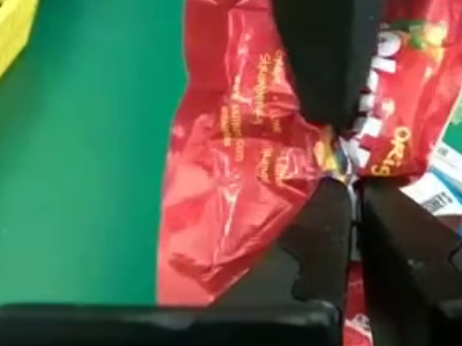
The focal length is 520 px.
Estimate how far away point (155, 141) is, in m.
0.276
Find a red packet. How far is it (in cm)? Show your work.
Location: (434, 23)
Opposite edges: (370, 72), (458, 97)
Size in the image = sqrt((458 - 370)**2 + (97 - 72)**2) = 91 px
True size ~ 1.9 cm
Depth = focal length * true size / size in the image = 520 * 1.9 / 91 = 10.9 cm
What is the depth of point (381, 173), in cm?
10.3
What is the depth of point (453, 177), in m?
0.320
